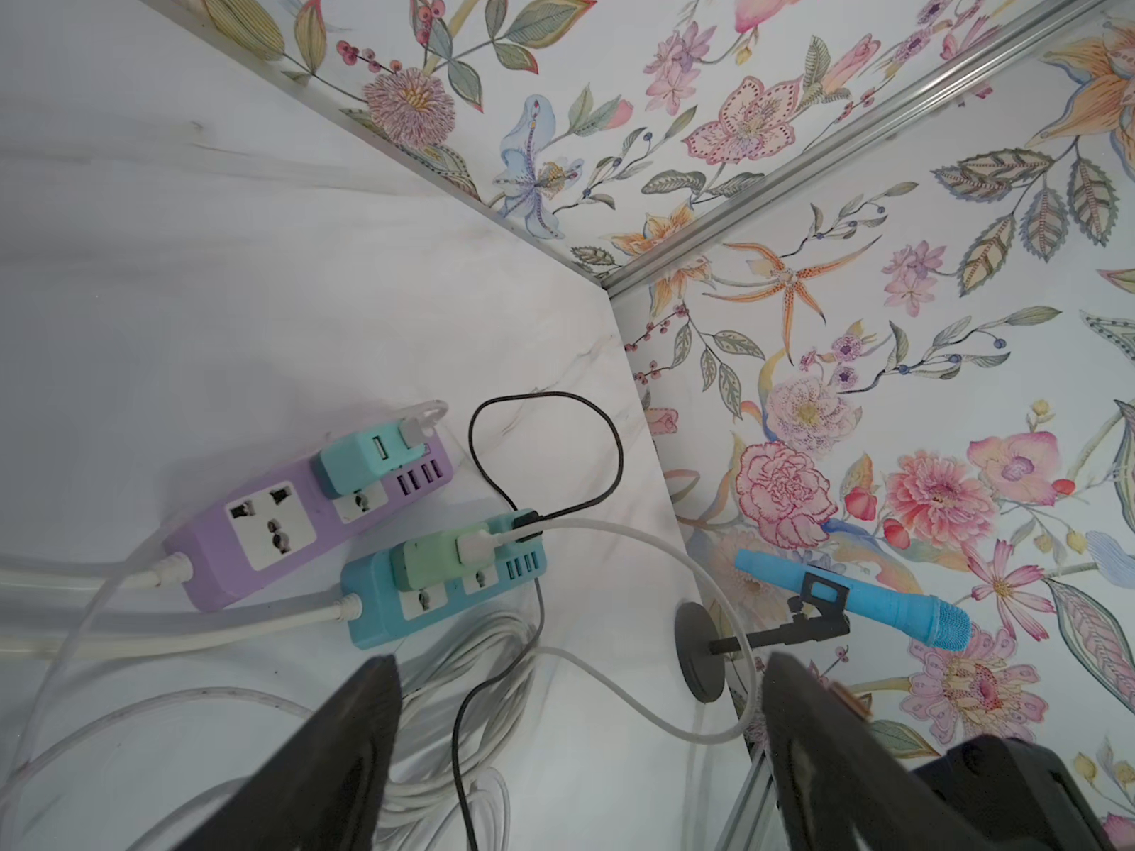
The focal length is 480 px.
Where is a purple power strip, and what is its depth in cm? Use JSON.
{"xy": [275, 524], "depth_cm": 23.9}
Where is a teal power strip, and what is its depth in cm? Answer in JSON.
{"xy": [399, 613], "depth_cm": 27.5}
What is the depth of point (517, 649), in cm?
36.6
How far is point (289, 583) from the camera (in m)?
0.259
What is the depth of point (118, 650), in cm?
19.3
